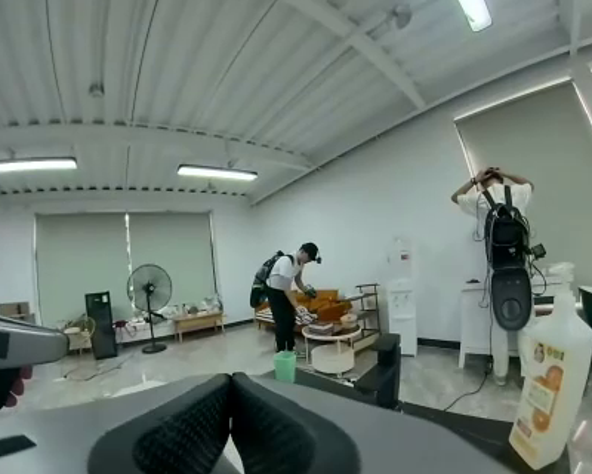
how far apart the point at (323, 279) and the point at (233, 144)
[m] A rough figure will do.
2.56 metres
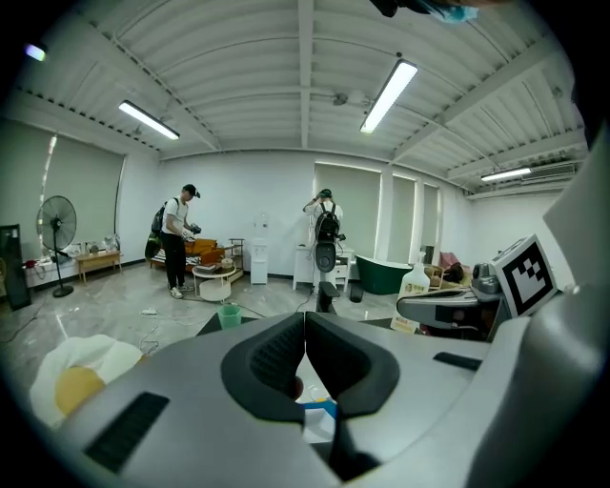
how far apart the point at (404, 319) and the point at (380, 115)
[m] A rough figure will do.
2.19 metres
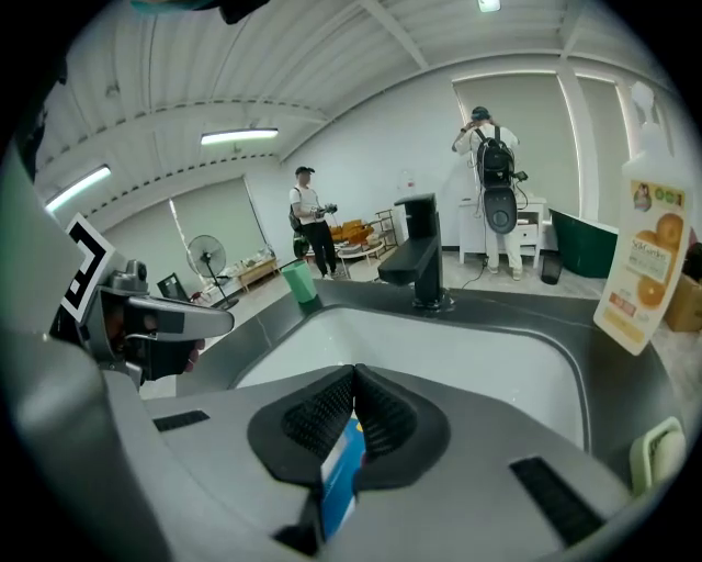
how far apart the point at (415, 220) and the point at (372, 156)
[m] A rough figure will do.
3.11 metres
